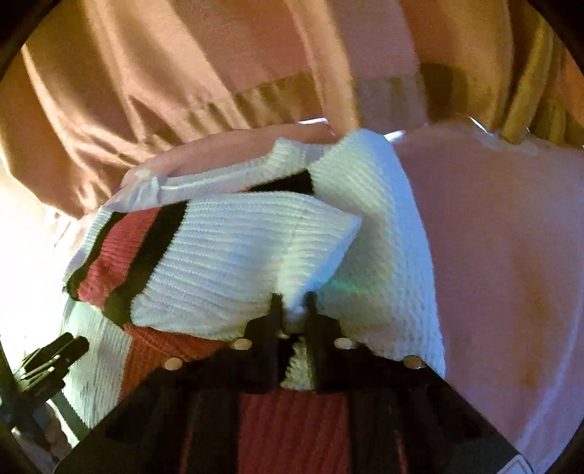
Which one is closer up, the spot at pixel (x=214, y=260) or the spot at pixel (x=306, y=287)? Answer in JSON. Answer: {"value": "spot at pixel (x=306, y=287)"}
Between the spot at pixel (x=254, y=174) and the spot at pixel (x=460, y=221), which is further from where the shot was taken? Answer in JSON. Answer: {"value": "spot at pixel (x=254, y=174)"}
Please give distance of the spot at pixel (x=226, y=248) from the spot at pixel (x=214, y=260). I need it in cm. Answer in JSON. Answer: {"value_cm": 1.2}
